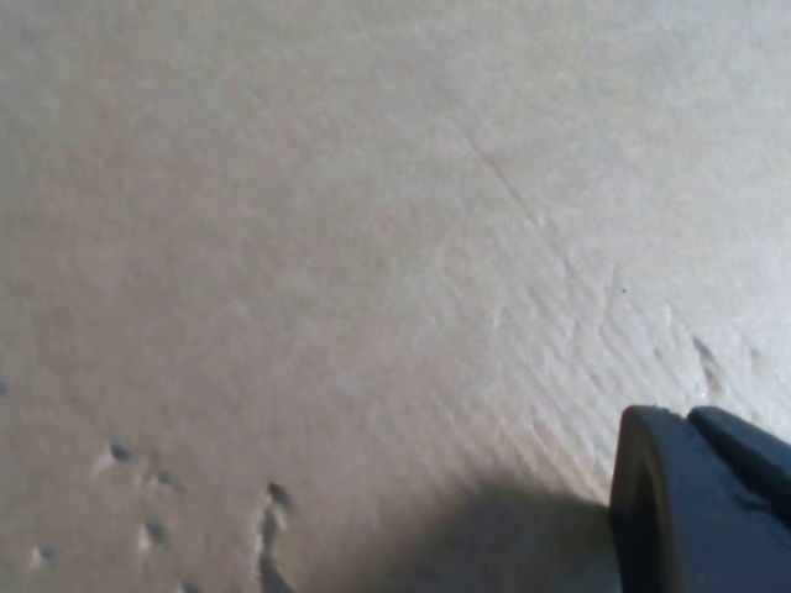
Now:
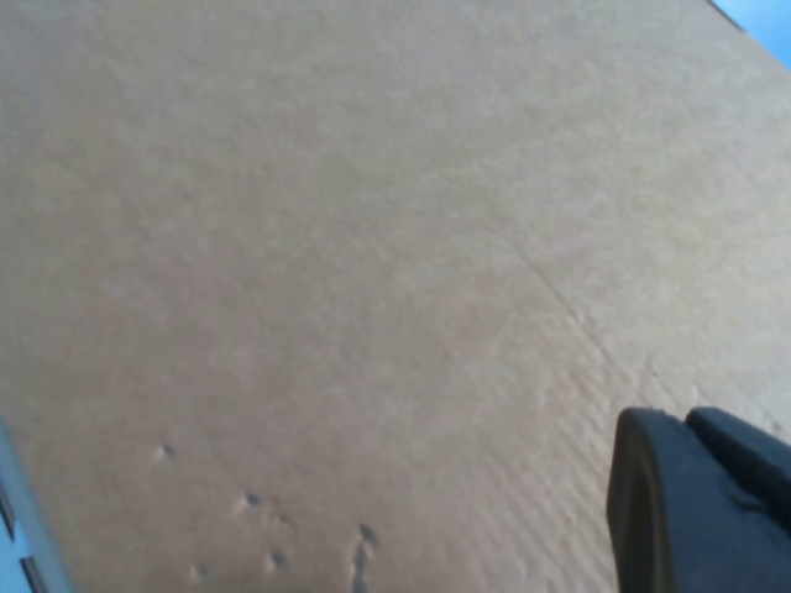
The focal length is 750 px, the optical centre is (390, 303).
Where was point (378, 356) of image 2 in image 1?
[295, 263]
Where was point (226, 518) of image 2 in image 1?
[81, 482]
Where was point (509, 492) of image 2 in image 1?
[458, 435]
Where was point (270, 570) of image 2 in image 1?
[144, 548]
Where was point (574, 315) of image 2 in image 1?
[533, 218]
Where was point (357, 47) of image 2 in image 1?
out of view
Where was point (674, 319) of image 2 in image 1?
[644, 226]
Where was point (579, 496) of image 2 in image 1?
[539, 438]
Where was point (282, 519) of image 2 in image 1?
[161, 481]
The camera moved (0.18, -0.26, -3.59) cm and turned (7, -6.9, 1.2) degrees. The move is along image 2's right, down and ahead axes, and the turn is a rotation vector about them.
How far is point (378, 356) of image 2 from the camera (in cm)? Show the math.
Match in image 1: (295, 263)
Lens distortion: small
With the camera's turn undone = (295, 263) rotated by (-7, 6.9, -1.2) degrees = (386, 356)
Disparity in x = 386 - 378 = 8 px, too small to triangulate
Estimated depth ≈ 15.9 cm
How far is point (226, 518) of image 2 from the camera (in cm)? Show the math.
Match in image 1: (81, 482)
Lens distortion: small
With the camera's turn undone = (81, 482) rotated by (-7, 6.9, -1.2) degrees = (178, 578)
Disparity in y = 578 - 518 = 60 px
Pixels from centre = 578 - 303 = 275 px
Depth = (focal length × move down - pixels from centre × move ahead) / disparity = (750 × (-0.26) - 275 × (-3.59)) / 60 = (-195 - (-987.25)) / 60 = 792.25 / 60 = 13.2 cm
